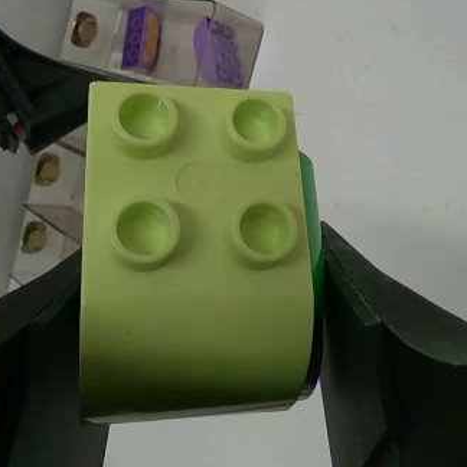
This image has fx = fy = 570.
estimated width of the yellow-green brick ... 4.4 centimetres.
